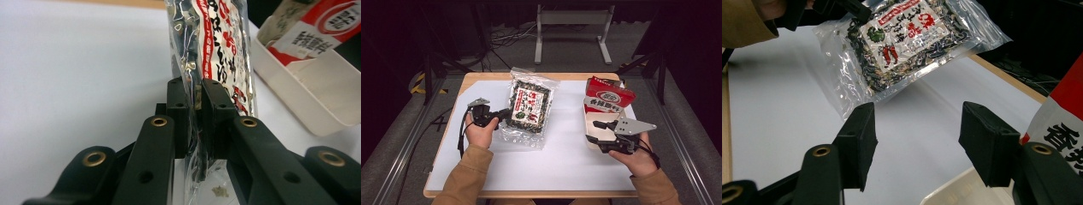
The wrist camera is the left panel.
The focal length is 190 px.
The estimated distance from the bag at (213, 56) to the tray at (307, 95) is 27 cm.
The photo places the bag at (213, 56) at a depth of 12 cm.
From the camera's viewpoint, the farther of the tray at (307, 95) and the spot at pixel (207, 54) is the tray at (307, 95).
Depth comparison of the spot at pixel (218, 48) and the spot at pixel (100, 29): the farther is the spot at pixel (100, 29).
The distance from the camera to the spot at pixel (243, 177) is 7 cm.
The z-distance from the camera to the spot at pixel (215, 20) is 13 cm.
